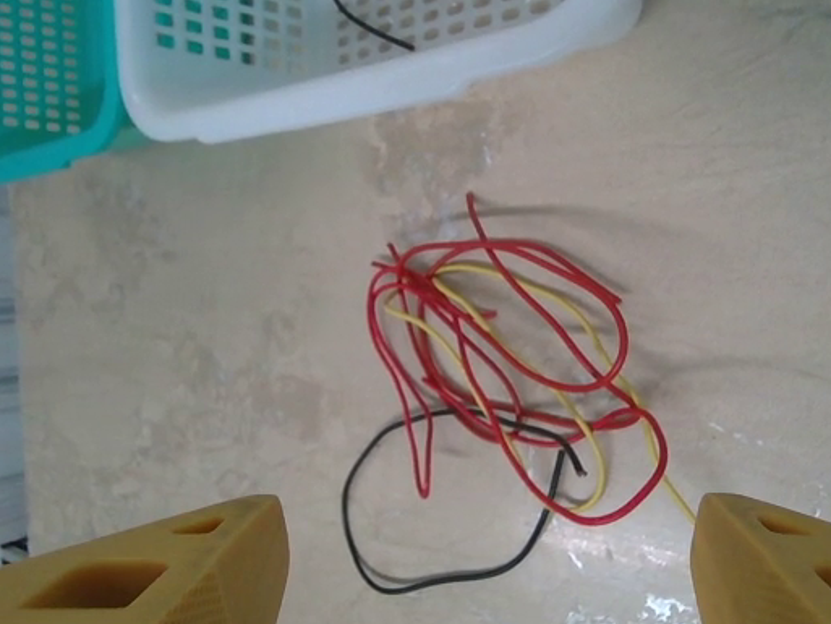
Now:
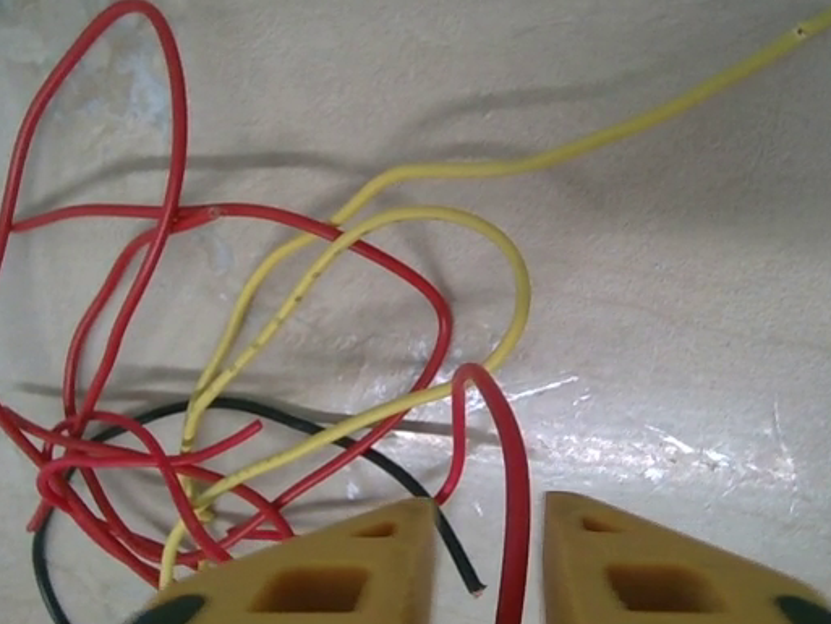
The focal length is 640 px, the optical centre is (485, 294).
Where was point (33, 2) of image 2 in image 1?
[399, 186]
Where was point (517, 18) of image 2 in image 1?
[631, 197]
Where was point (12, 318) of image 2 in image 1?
[357, 345]
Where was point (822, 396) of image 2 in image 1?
[795, 399]
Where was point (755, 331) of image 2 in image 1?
[756, 360]
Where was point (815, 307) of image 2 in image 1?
[787, 346]
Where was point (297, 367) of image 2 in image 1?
[507, 376]
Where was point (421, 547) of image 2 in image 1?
on the gripper
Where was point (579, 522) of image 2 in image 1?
on the gripper
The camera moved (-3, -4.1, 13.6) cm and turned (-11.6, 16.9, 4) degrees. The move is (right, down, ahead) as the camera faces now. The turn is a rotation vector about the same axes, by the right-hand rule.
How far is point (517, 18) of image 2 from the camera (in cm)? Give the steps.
Same point in image 1: (631, 197)
Lens distortion: small
Corrected for the turn = (631, 197) rotated by (11.6, -16.9, -4) degrees = (430, 57)
Disparity in x = 430 - 517 = -87 px
Pixels from centre = 430 - 485 = -55 px
Depth = (focal length * move right - pixels from centre * move ahead) / disparity = (640 * (-3) - (-55) * 13.6) / (-87) = (-1920 - (-748)) / (-87) = -1172 / (-87) = 13.5 cm
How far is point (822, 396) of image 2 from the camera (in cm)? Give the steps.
Same point in image 1: (795, 399)
Lens distortion: small
Corrected for the turn = (795, 399) rotated by (11.6, -16.9, -4) degrees = (585, 251)
Disparity in x = 585 - 822 = -237 px
Pixels from centre = 585 - 485 = 100 px
Depth = (focal length * move right - pixels from centre * move ahead) / disparity = (640 * (-3) - 100 * 13.6) / (-237) = (-1920 - 1360) / (-237) = -3280 / (-237) = 13.8 cm
